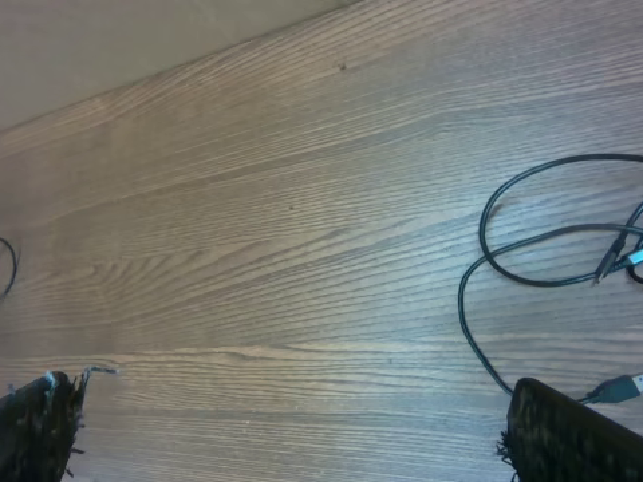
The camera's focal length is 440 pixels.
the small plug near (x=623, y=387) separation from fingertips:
38.2 centimeters
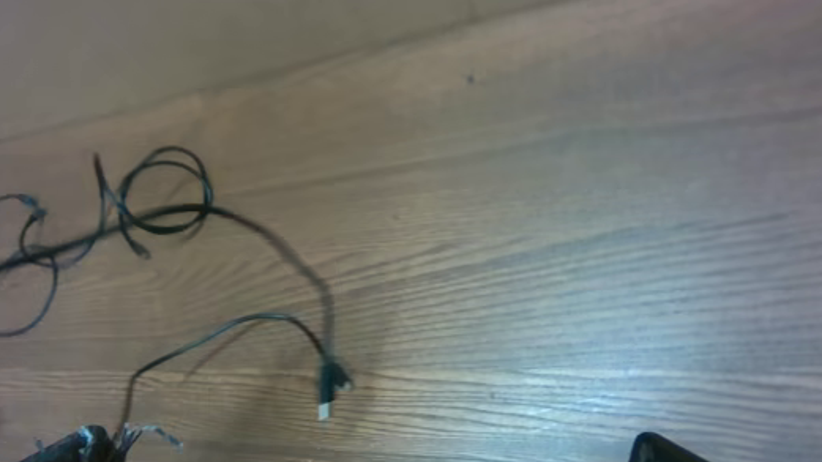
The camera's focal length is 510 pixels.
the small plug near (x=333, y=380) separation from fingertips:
41.0 centimeters
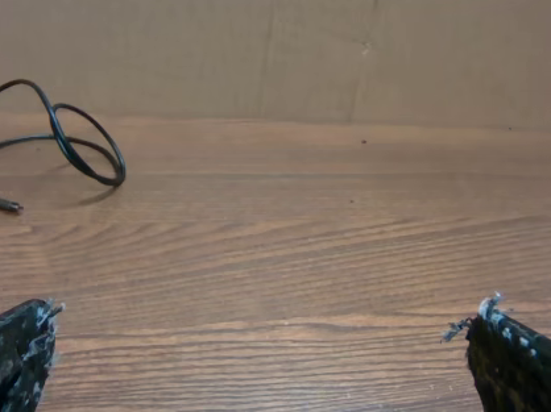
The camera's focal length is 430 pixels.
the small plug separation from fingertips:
37.9 centimeters
